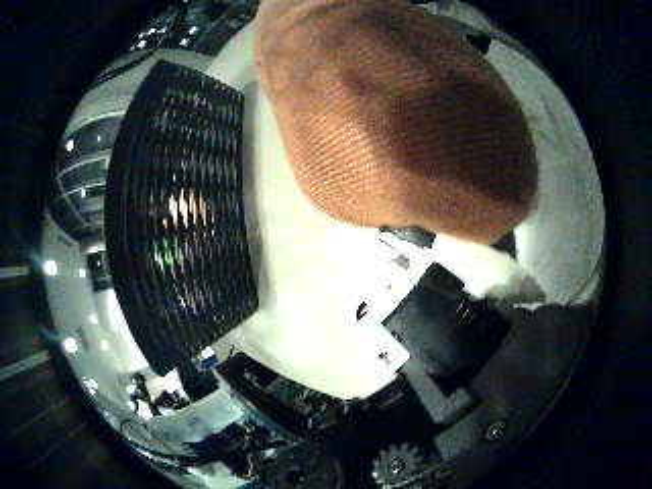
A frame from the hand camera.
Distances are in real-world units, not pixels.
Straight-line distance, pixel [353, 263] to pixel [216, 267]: 0.130 m.
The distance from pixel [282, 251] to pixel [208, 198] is 0.091 m.
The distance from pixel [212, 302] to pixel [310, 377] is 0.148 m.
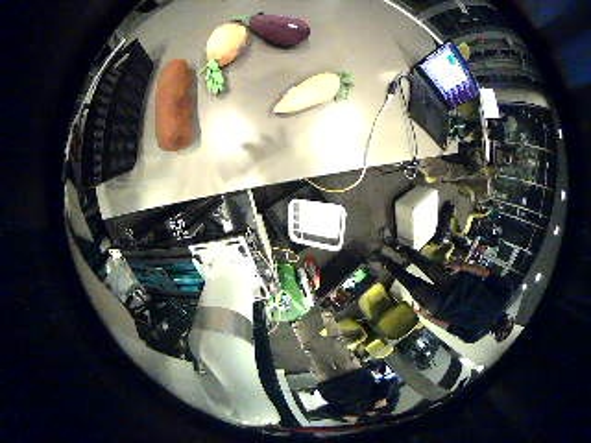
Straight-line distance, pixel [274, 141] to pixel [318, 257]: 1.176 m.
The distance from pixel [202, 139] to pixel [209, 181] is 0.098 m.
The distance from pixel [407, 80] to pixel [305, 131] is 0.497 m.
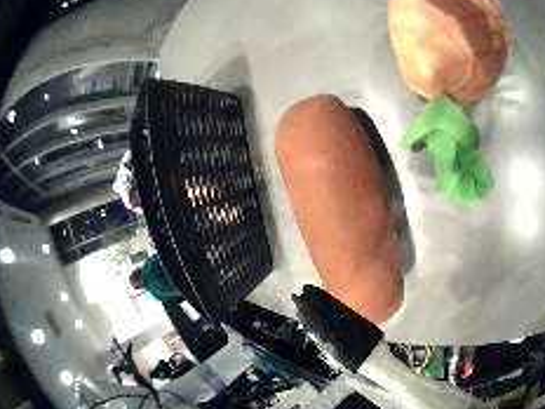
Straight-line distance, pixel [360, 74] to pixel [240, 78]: 0.190 m.
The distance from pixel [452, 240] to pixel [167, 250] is 0.555 m.
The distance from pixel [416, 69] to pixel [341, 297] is 0.165 m.
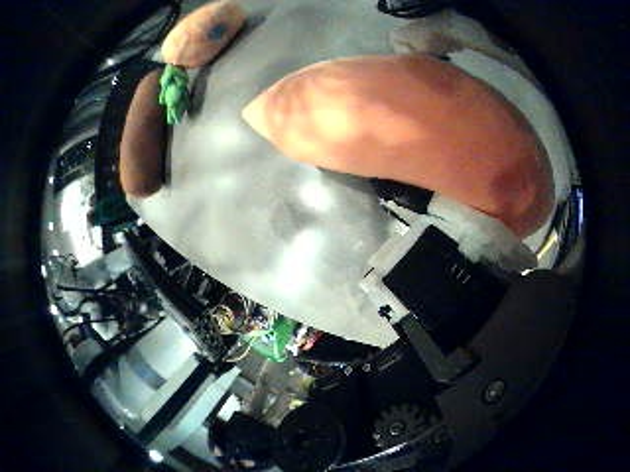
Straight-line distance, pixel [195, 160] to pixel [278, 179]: 0.122 m.
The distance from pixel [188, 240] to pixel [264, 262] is 0.154 m.
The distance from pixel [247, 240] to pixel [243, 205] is 0.038 m.
